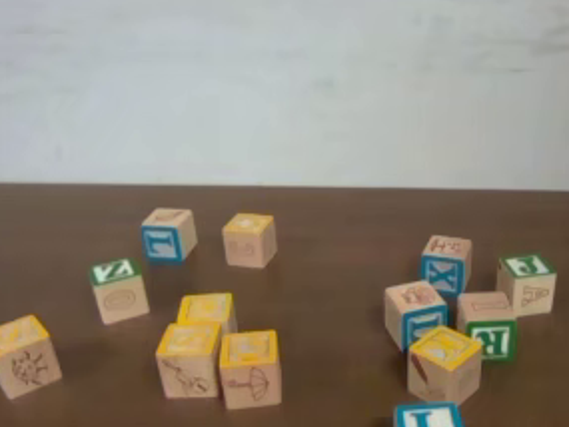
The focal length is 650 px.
Operator: Roughly how far is the spot at pixel (x=160, y=216) from the spot at pixel (x=564, y=266) in the actual scene?
Robot: 31.6 cm
Operator: Distance of the spot at pixel (x=76, y=304) from the lens?
Robot: 48.2 cm
Operator: distance camera the white wall @ (x=356, y=26)
Robot: 57.0 cm
Operator: Give me the direct distance from the white wall @ (x=356, y=26) to the spot at pixel (x=150, y=152).
Robot: 23.4 cm
Operator: The spot at pixel (x=210, y=384) from the spot at pixel (x=220, y=298), distance?
Robot: 6.0 cm
